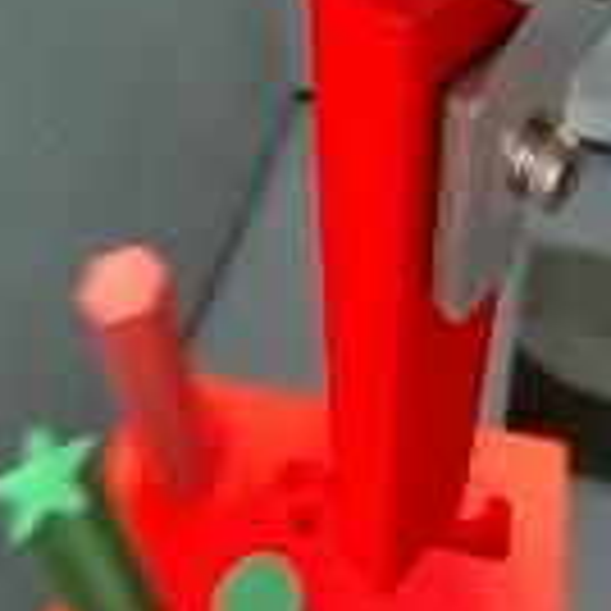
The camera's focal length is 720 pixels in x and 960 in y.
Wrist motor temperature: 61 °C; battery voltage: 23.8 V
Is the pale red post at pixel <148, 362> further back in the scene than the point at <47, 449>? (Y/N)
Y

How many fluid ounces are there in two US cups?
There are 16 fluid ounces in two US cups.

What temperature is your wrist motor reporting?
The wrist motor is reporting 61 °C.

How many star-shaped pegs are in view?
There is one star-shaped peg in view.

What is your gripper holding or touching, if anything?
The gripper's metal finger is against a long, bright red bar.

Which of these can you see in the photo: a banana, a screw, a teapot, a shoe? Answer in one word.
Screw

